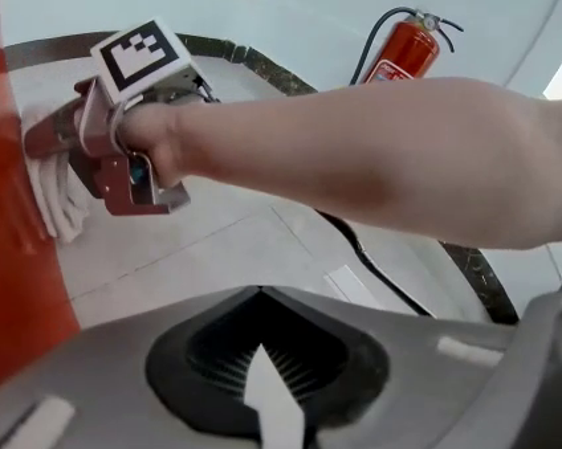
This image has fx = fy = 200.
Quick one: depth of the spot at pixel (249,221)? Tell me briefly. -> 327 mm or so.
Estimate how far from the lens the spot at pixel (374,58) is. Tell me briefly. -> Depth: 365 mm.
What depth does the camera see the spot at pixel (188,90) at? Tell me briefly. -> Looks like 142 mm.
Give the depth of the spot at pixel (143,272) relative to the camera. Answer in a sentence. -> The depth is 216 mm.
